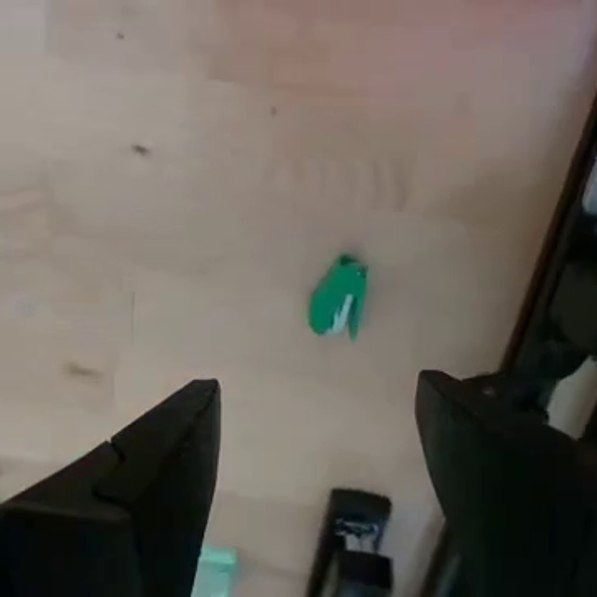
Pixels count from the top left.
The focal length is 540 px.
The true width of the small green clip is 25 mm.
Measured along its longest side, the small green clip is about 40 mm.
